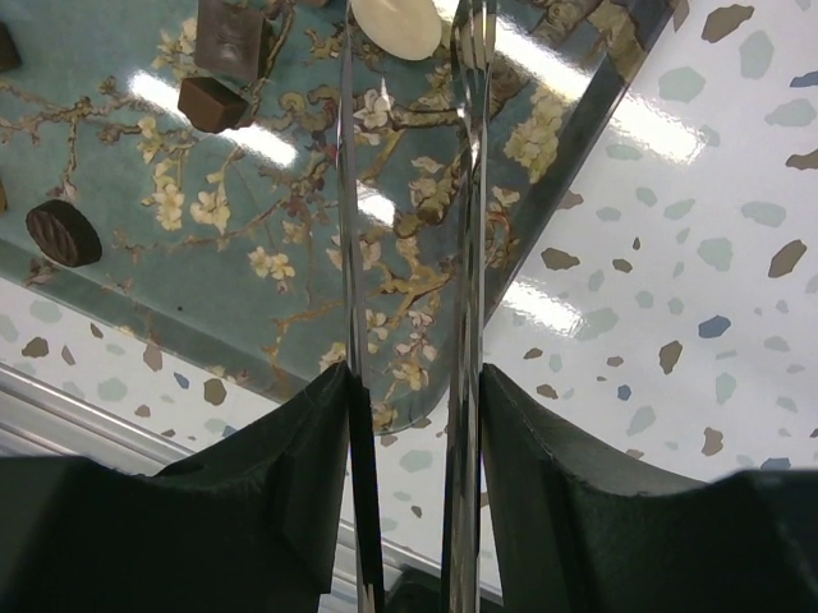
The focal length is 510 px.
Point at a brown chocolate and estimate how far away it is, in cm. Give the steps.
Position in the image: (60, 230)
Opposite edges: (44, 205), (84, 265)
Size in pixels = √((84 - 44)² + (265 - 205)²) = 72 px
Actual size ≈ 3.4 cm
Depth = focal length · actual size / size in pixels = 510 · 3.4 / 72 = 24.1 cm
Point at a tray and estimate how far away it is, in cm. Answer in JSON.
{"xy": [217, 226], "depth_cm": 25.4}
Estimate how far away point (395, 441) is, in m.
0.30
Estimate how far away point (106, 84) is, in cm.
23.2
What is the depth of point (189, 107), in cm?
21.1
